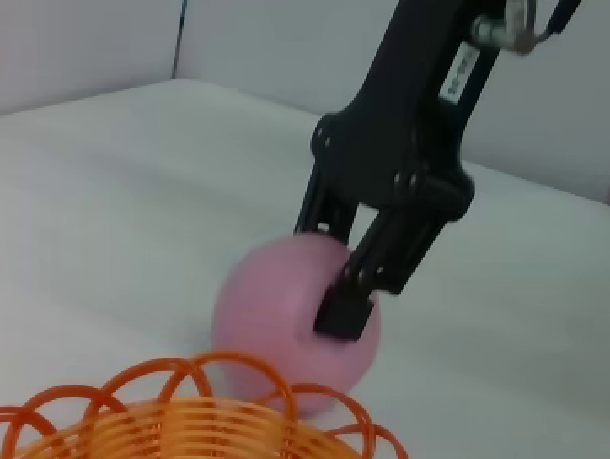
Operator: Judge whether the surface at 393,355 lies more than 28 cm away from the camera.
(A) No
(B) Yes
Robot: B
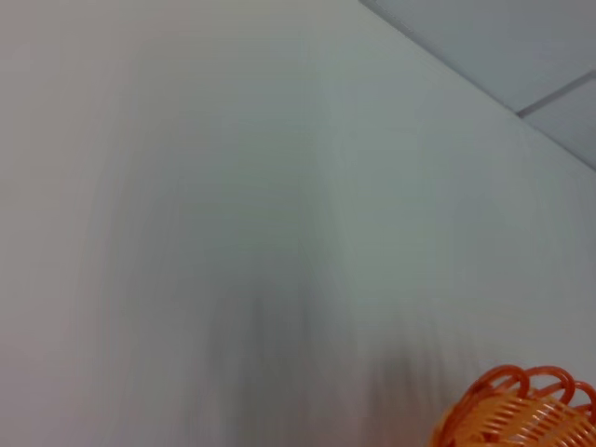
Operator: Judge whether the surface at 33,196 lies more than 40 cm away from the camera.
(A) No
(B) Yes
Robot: A
